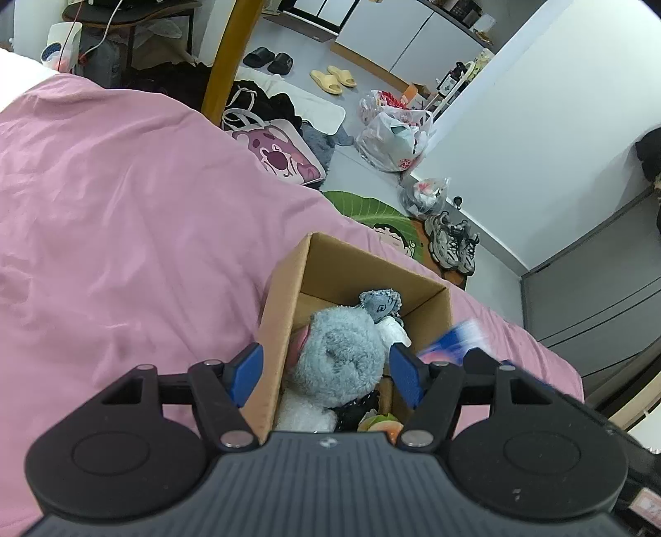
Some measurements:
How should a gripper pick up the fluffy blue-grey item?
Squeeze it gently, then lift straight up
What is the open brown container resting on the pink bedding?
A cardboard box
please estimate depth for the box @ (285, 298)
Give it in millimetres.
The camera is 221 millimetres from the box @ (285, 298).
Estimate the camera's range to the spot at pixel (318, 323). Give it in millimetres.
Close to 230 millimetres.
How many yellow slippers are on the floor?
There are two yellow slippers.
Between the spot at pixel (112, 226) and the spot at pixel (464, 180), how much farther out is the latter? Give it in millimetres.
Close to 925 millimetres.
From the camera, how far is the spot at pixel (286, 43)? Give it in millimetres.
Estimated at 1545 millimetres.
